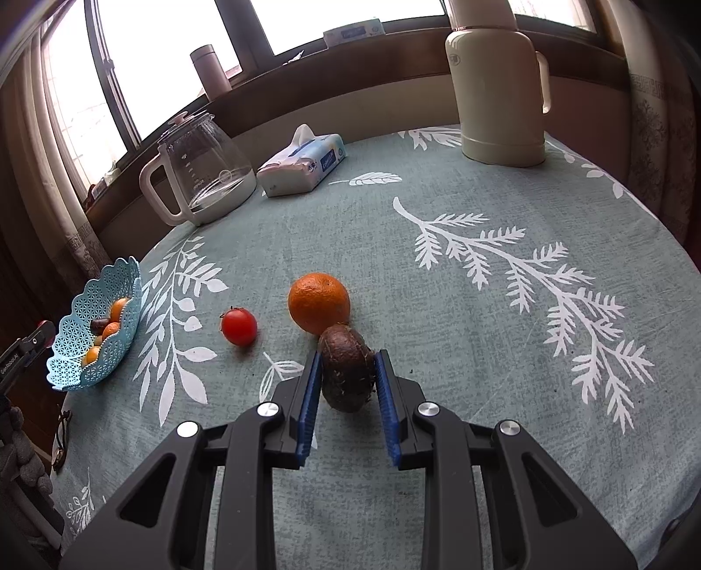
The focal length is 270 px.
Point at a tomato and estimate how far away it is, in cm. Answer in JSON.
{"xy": [239, 327], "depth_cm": 18.0}
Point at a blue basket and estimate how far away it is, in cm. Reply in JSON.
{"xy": [120, 279], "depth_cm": 29.8}
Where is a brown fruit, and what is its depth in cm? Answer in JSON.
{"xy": [346, 357], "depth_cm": 11.0}
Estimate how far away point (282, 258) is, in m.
0.254
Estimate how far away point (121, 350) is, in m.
0.211
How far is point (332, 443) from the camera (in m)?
0.122
